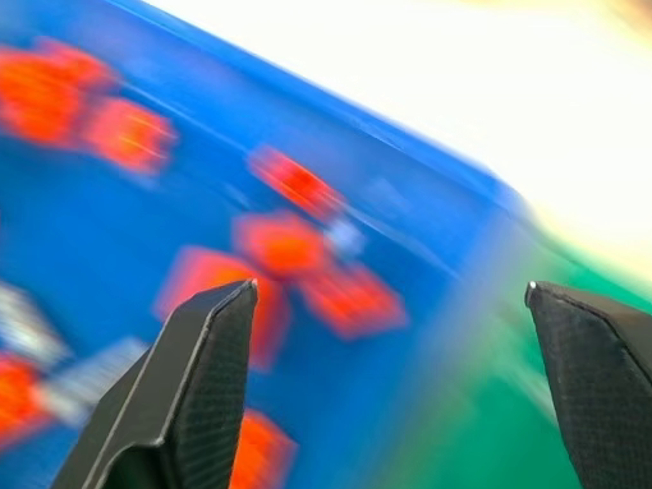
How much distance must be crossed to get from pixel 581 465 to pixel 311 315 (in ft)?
0.451

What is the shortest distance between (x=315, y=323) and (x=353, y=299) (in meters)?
0.019

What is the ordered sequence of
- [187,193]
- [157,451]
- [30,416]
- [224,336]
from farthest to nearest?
[187,193]
[30,416]
[224,336]
[157,451]

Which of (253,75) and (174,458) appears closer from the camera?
(174,458)

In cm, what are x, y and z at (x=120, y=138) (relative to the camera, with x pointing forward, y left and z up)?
(26.4, 10.8, 5.6)

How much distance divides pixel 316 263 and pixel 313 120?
0.080m

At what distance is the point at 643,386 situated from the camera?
6.5cm

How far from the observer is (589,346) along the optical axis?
0.255ft

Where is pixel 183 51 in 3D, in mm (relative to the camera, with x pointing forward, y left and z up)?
(287, 81, 110)

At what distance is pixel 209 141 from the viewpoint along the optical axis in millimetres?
260

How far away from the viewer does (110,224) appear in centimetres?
24.1

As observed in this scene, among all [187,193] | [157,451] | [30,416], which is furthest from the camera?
[187,193]

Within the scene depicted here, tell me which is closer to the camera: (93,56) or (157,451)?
(157,451)

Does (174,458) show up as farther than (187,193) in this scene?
No

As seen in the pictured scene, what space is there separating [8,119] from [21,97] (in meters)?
0.015

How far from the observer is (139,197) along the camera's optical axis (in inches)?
9.75

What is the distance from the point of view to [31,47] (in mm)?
293

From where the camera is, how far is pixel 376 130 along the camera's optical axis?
25.1 cm

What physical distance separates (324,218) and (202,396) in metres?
0.170

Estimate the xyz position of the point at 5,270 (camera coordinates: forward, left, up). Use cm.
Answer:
(22.8, 14.8, -1.2)

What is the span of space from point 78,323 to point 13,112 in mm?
138

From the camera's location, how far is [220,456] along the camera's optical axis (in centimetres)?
7.3

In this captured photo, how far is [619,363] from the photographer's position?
0.070 meters
